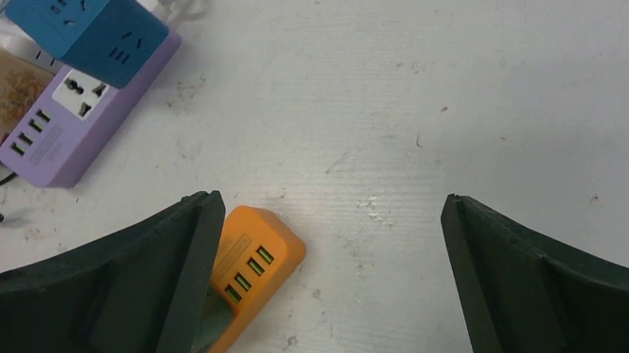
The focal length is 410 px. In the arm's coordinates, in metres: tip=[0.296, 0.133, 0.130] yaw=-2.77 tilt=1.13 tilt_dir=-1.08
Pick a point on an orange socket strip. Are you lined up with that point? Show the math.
Orange socket strip: pixel (261, 249)
Where the gripper would land if lowered vertically: (381, 223)
Error right in the image ≈ -0.071 m
Error up in the image ≈ -0.016 m
Image right, in the arm's axes = (cos(yaw), sin(yaw)) = (cos(-2.77), sin(-2.77)) = (-0.932, -0.363)
Image up, in the arm's axes = (-sin(yaw), cos(yaw)) = (0.363, -0.932)
Move = error right × image right + error up × image up = -0.071 × (-0.932, -0.363) + (-0.016) × (0.363, -0.932) = (0.060, 0.041) m
New position = tip + move = (0.296, 0.133) + (0.060, 0.041) = (0.356, 0.174) m
Length of the move = √(0.060² + 0.041²) = 0.073 m
Lined up (within 0.02 m)? 0.073 ≥ 0.02, so no
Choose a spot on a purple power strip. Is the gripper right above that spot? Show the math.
Purple power strip: pixel (50, 155)
Where the gripper would land if lowered vertically: (381, 223)
Error right in the image ≈ -0.245 m
Error up in the image ≈ 0.052 m
Image right, in the arm's axes = (cos(yaw), sin(yaw)) = (cos(-2.77), sin(-2.77)) = (-0.932, -0.363)
Image up, in the arm's axes = (-sin(yaw), cos(yaw)) = (0.363, -0.932)
Move = error right × image right + error up × image up = -0.245 × (-0.932, -0.363) + 0.052 × (0.363, -0.932) = (0.247, 0.040) m
New position = tip + move = (0.296, 0.133) + (0.247, 0.040) = (0.543, 0.173) m
Length of the move = √(0.247² + 0.040²) = 0.250 m
Lined up (within 0.02 m)? 0.250 ≥ 0.02, so no
